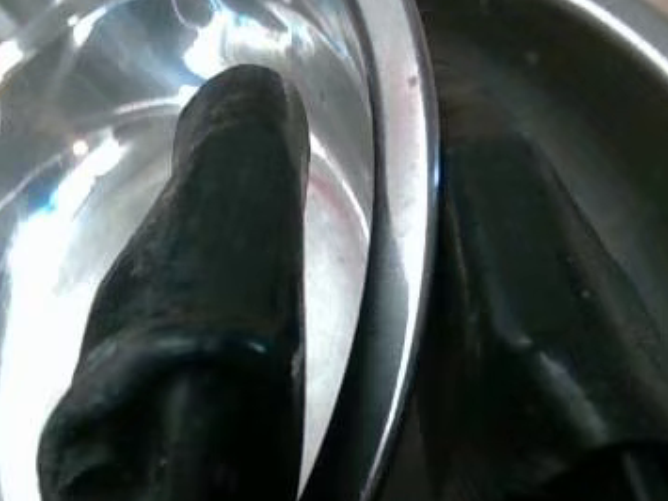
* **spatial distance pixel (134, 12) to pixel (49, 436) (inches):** 4.0
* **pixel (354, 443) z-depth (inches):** 2.5
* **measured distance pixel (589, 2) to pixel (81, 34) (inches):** 3.7
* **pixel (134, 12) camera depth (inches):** 5.6
